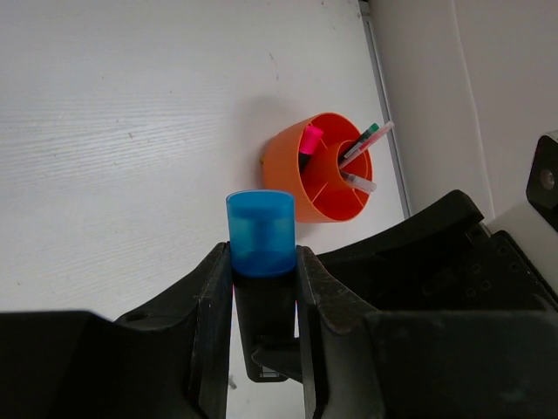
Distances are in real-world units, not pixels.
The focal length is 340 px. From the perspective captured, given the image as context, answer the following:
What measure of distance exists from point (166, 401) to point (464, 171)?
756 mm

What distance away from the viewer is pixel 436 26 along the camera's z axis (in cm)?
65.9

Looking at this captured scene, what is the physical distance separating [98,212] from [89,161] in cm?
5.4

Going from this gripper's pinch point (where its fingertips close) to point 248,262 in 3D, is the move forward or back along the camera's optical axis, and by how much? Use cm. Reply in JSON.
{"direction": "back", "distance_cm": 2.3}

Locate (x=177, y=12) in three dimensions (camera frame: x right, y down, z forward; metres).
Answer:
(-0.132, -0.255, 0.428)

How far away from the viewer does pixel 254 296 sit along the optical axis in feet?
0.433

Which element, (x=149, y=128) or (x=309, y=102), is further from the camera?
(x=309, y=102)

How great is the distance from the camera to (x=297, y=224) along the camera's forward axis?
21.04 inches

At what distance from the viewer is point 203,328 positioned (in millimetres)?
76

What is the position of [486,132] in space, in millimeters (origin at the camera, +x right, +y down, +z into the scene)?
(391, -156, 644)

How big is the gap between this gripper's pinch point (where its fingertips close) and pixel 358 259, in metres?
0.057

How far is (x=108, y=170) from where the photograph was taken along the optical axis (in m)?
0.369

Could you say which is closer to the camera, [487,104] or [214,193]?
[214,193]

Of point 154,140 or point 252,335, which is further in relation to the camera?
point 154,140

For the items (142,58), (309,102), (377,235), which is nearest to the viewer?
(377,235)

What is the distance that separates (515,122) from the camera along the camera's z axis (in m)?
0.605

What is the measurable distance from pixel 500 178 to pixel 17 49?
0.753 m

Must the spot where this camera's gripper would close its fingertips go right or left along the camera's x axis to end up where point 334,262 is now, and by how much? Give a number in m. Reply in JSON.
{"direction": "right", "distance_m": 0.034}

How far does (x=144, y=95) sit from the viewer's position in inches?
15.62

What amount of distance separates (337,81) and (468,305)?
1.762ft

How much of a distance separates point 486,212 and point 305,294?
2.356 ft

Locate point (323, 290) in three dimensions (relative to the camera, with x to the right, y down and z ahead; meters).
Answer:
(0.011, 0.020, 0.092)

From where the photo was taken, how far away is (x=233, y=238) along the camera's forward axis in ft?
0.422

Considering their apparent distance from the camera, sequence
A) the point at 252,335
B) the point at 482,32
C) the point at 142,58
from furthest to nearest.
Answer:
the point at 482,32 > the point at 142,58 > the point at 252,335

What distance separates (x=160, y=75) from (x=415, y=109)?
0.547 m

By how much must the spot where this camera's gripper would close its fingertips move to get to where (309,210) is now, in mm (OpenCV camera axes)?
(43, -21, 293)

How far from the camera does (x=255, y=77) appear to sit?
1.635 ft
